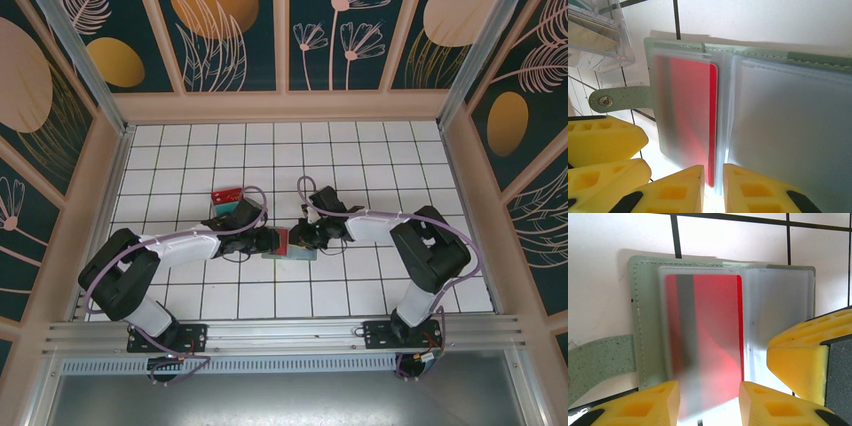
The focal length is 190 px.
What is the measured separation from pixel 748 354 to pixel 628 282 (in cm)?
9.7

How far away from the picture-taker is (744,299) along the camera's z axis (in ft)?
0.452

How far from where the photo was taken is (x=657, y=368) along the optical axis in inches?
4.25

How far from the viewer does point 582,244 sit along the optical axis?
3.44 inches

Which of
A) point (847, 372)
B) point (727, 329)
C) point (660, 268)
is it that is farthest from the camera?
point (727, 329)

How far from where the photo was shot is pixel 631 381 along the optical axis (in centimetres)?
10.3

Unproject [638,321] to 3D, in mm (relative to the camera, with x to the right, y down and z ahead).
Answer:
(-40, 1, 102)

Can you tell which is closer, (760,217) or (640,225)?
(640,225)

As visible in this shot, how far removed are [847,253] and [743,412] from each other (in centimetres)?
21.0

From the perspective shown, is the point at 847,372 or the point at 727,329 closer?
the point at 847,372

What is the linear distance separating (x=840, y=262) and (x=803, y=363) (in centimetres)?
15.9

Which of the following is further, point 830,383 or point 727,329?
point 727,329

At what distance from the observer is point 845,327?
100 millimetres

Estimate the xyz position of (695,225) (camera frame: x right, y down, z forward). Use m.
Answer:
(-0.009, -0.058, 0.115)

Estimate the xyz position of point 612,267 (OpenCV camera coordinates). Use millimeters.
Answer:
(-50, -27, 94)

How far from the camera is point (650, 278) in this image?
104mm

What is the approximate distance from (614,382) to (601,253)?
0.067 m

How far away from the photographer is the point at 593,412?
0.062 metres

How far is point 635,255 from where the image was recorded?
0.099m

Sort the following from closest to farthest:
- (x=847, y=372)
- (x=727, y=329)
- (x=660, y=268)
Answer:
1. (x=847, y=372)
2. (x=660, y=268)
3. (x=727, y=329)

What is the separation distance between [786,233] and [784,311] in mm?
64

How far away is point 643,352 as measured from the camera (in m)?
0.104
